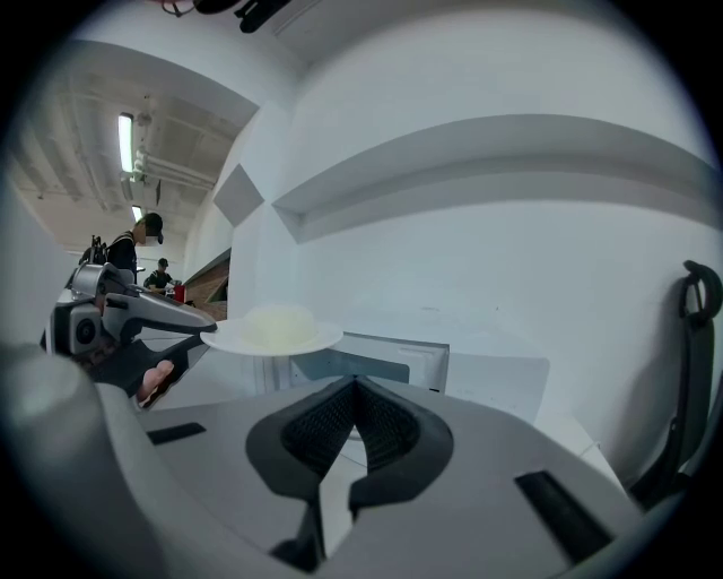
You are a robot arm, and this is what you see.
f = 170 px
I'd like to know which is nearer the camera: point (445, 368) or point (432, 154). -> point (445, 368)
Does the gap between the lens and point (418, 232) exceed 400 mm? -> yep
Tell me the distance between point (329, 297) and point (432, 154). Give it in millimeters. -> approximately 583 mm
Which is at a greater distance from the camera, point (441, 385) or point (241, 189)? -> point (241, 189)
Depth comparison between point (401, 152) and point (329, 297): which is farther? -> point (329, 297)
